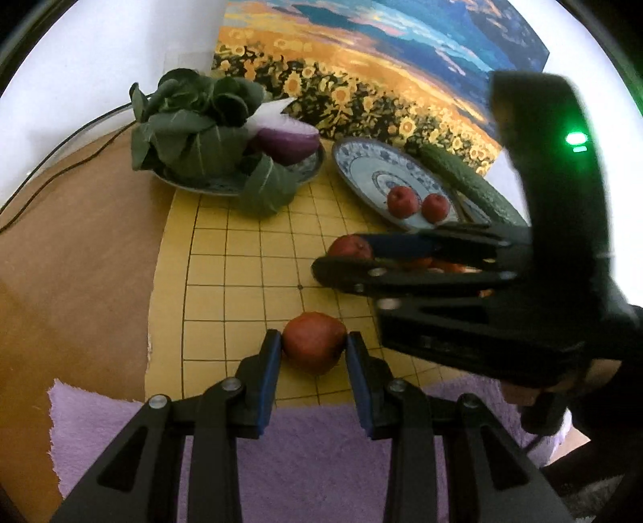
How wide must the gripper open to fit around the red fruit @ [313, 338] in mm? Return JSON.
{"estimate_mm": 30}
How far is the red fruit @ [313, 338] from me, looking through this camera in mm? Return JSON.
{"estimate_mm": 112}
